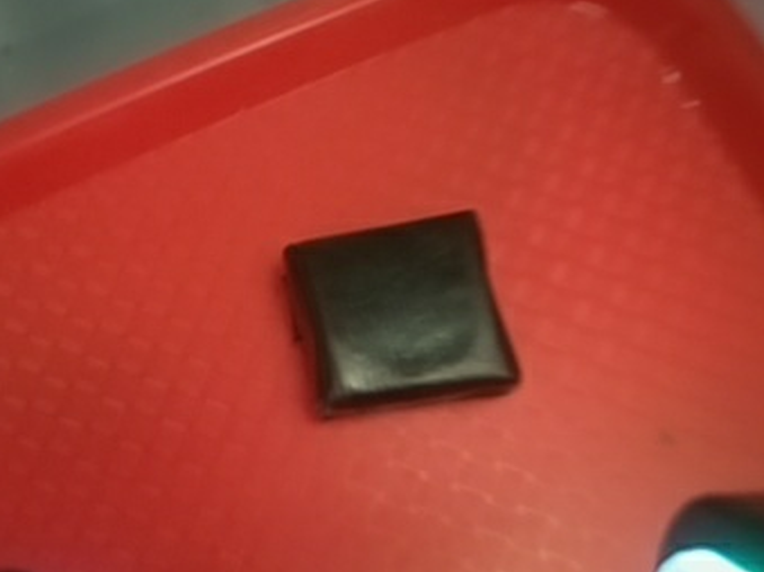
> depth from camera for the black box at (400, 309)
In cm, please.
Approximately 16.6 centimetres
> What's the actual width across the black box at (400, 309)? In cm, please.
Approximately 4.4 centimetres
